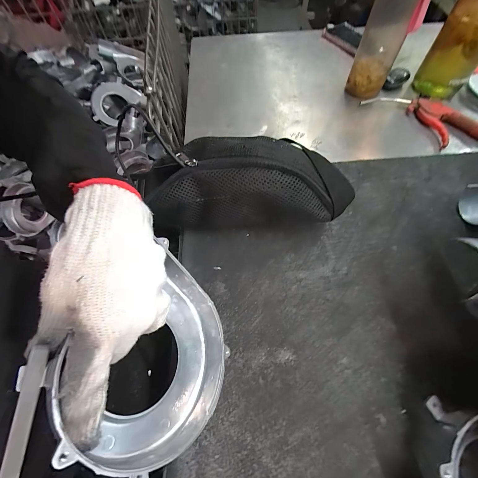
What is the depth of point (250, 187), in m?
0.271
